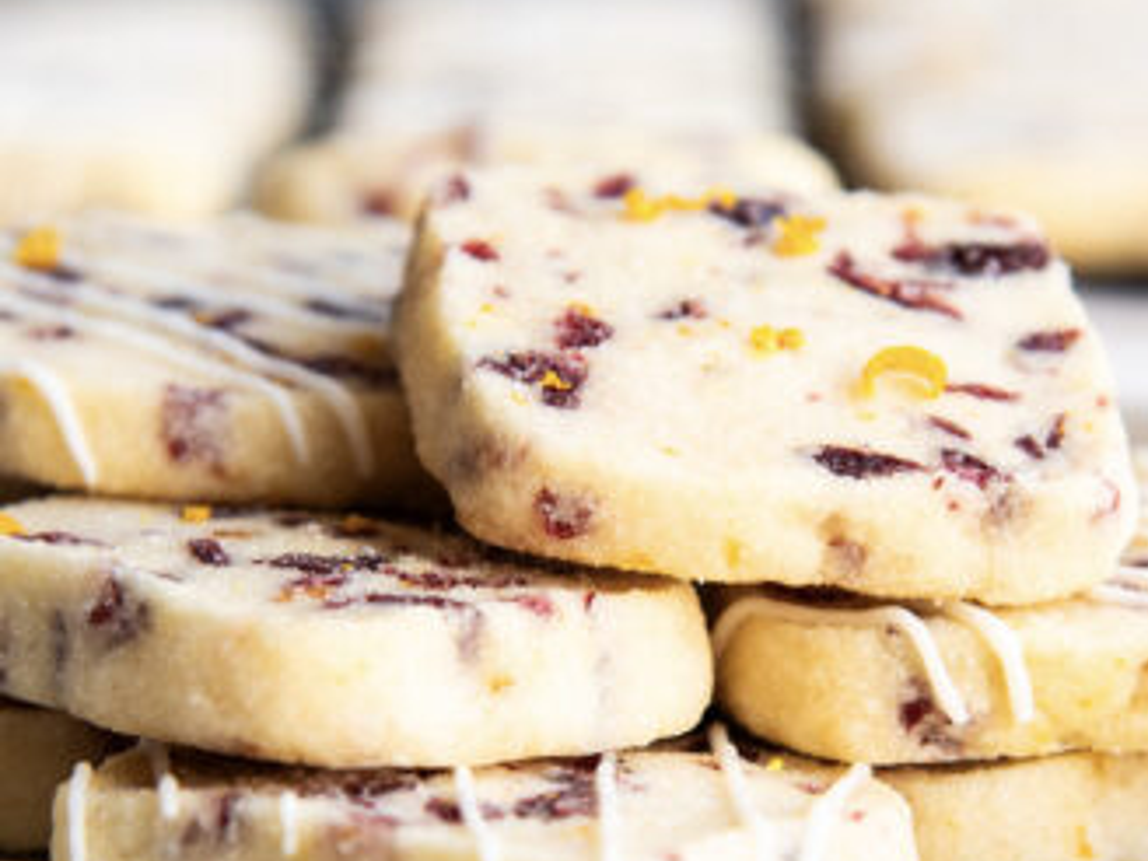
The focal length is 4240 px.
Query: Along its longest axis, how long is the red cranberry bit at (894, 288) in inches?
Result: 0.4 in
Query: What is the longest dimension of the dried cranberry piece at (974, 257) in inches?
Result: 0.5 in
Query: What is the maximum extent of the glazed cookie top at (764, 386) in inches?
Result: 2.0 in
